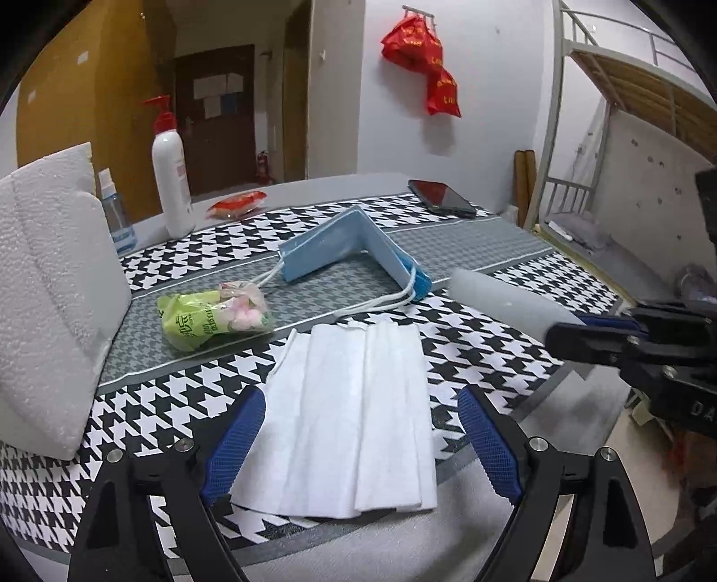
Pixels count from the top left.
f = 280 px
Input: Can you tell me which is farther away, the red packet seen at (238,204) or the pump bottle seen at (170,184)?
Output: Between the red packet seen at (238,204) and the pump bottle seen at (170,184), the more distant from the lens is the red packet.
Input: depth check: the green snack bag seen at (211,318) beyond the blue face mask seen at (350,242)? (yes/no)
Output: no
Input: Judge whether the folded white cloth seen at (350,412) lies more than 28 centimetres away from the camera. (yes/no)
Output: no
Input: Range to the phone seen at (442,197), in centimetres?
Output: From the viewpoint of this photo, the phone seen at (442,197) is 40.5 centimetres away.
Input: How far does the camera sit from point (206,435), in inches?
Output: The distance from the camera to point (206,435) is 2.8 inches.
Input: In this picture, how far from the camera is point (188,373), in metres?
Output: The estimated depth of point (188,373) from the camera is 0.151 metres.
